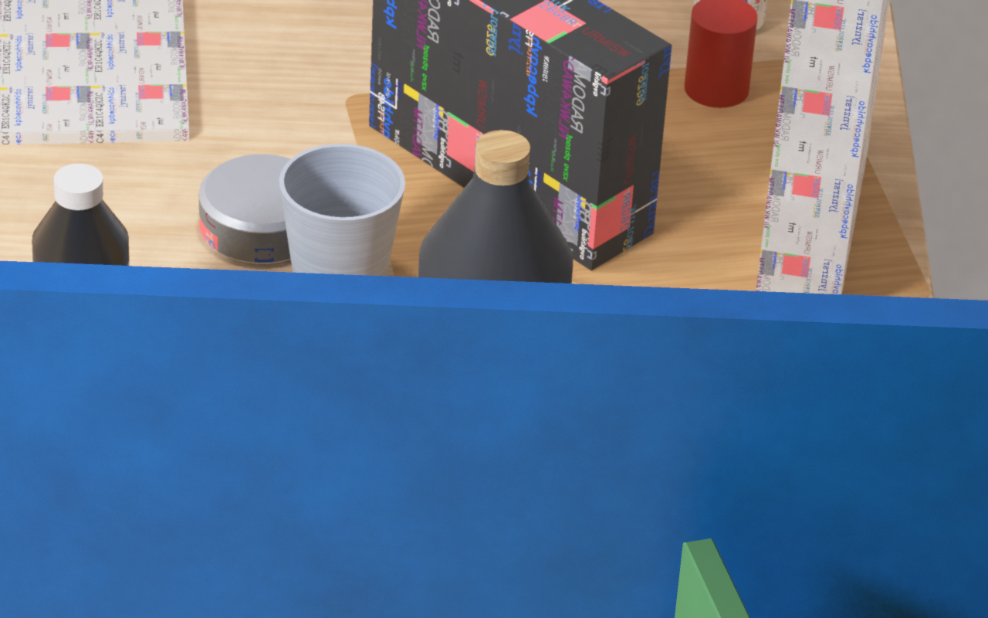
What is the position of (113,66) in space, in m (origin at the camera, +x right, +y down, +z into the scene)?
(-0.271, -0.173, 2.510)

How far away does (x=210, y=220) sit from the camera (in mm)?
2351

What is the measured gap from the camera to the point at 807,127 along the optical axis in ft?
7.387

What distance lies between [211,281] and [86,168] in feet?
2.120

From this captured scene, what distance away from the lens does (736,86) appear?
251.4cm

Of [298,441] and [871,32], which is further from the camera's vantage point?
[871,32]

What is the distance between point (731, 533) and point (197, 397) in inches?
10.05

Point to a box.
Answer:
(537, 92)

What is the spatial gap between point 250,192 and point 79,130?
159 millimetres

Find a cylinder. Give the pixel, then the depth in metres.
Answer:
[720, 52], 2.492 metres

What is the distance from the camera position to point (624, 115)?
230.4cm

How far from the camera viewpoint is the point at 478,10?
2.335 meters

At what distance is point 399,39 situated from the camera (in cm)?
241.4

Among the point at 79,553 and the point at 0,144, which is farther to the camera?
the point at 0,144

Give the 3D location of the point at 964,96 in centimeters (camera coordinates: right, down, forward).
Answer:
(50.1, -22.6, 375.5)

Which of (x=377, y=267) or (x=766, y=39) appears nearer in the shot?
(x=377, y=267)

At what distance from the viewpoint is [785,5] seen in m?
2.627

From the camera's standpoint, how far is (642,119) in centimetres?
232.3

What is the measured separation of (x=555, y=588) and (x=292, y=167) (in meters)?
0.703
